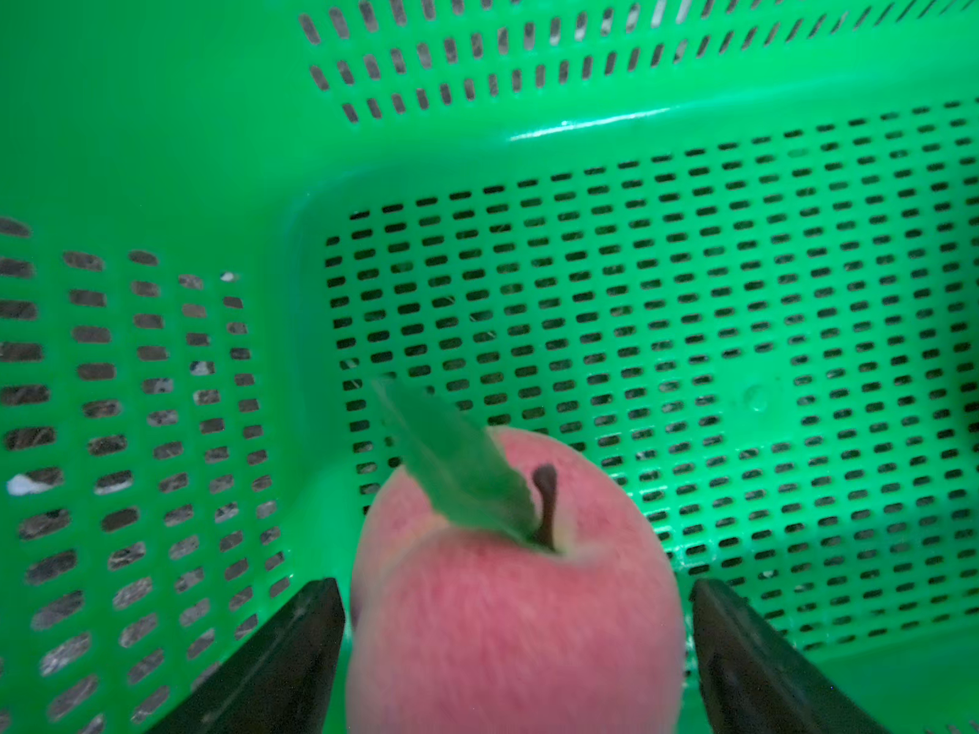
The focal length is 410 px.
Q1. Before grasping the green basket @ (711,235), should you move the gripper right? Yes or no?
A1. Yes

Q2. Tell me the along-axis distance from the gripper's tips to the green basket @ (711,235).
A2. Approximately 8.5 centimeters

